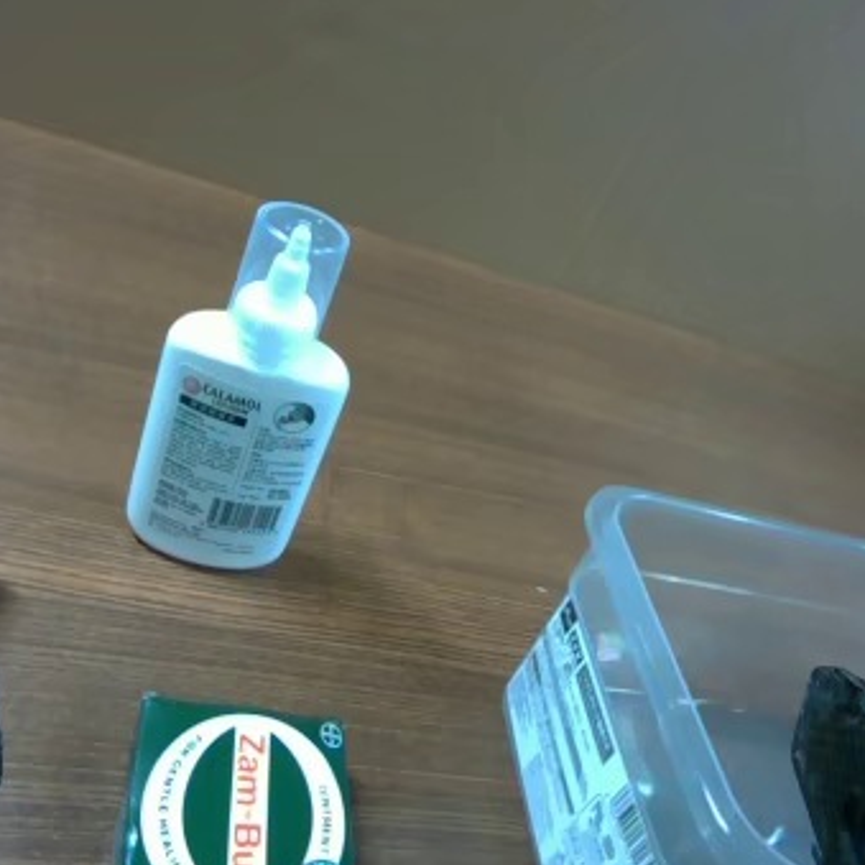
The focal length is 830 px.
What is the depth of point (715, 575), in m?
0.296
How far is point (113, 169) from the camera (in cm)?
53.5
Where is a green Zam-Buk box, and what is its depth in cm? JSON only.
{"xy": [238, 782], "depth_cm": 22.4}
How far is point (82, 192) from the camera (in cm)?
49.7
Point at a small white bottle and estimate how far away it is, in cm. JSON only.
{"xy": [251, 391], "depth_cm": 26.4}
